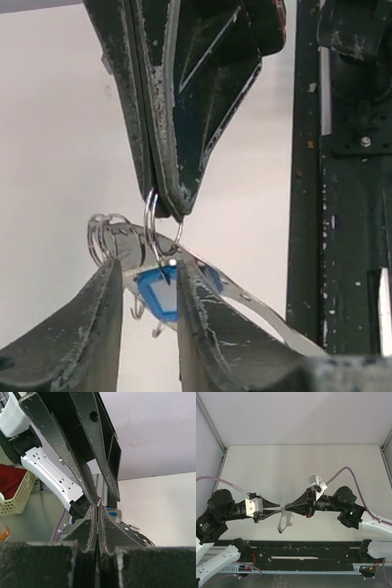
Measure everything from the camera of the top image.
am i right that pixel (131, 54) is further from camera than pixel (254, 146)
No
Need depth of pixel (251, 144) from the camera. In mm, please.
Roughly 601 millimetres
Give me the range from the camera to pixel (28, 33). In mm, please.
Roughly 817 millimetres
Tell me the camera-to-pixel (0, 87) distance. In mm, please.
Roughly 750 millimetres
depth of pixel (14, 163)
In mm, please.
Roughly 653 millimetres
